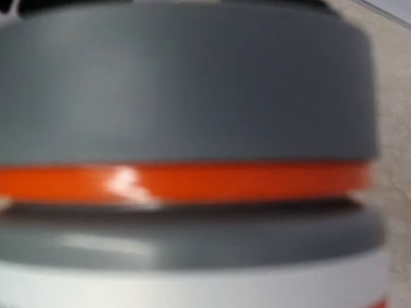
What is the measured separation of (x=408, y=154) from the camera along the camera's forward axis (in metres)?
0.527

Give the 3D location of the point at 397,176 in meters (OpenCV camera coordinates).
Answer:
(0.167, 0.019, 0.509)

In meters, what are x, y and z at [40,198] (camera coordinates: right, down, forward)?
(-0.016, 0.004, 0.057)

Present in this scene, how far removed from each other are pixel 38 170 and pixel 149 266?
0.016m

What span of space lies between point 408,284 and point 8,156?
0.417 m

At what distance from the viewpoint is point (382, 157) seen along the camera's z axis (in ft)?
1.730

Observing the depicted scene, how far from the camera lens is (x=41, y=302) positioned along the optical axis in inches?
2.00

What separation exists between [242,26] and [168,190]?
1.6cm

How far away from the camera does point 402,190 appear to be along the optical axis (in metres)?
0.496

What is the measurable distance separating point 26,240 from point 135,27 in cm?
2.2

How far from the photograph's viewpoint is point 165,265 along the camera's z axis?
0.049 m

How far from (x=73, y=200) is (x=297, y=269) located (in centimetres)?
2.1

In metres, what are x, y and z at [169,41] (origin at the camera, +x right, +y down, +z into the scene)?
(-0.003, -0.010, 0.052)

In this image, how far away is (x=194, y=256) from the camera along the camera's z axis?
0.161 feet

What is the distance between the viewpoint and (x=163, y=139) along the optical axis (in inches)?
1.99

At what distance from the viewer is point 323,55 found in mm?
57

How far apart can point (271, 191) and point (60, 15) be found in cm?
2.6

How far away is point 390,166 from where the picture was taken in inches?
20.41
